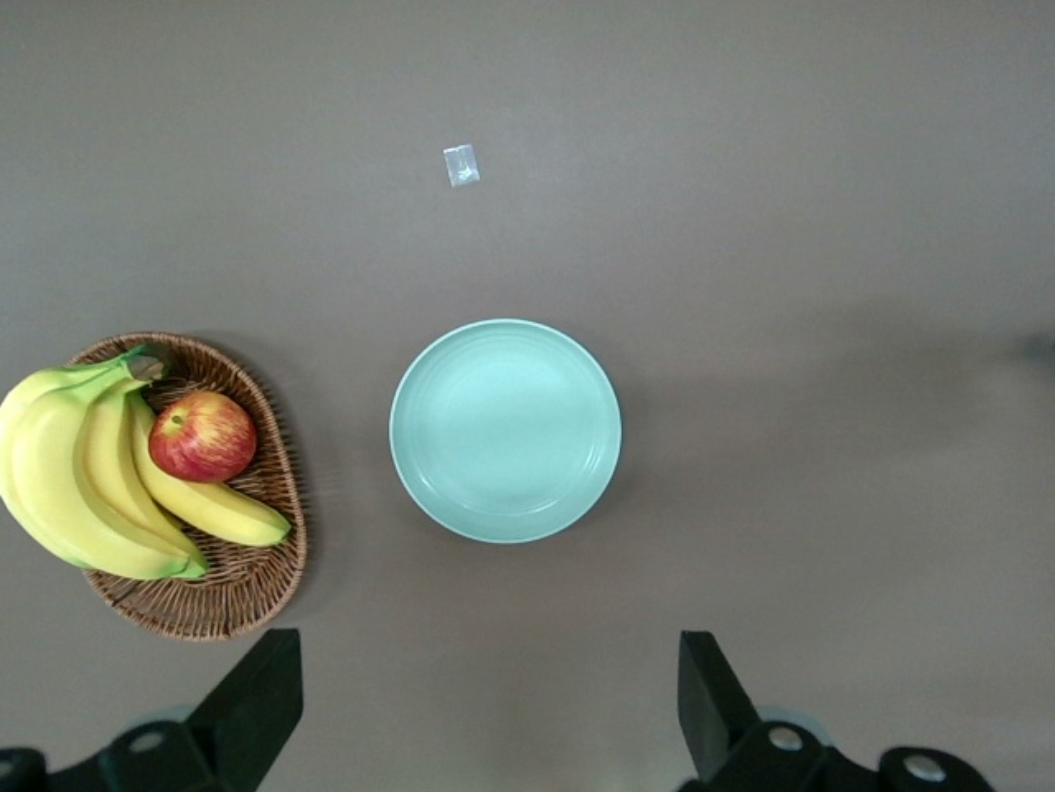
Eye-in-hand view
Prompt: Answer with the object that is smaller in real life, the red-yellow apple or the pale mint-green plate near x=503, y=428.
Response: red-yellow apple

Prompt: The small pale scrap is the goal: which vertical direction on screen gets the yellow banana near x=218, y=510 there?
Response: up

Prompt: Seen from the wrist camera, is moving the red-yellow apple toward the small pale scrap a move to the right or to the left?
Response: right

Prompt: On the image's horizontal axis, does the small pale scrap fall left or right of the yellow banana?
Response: right

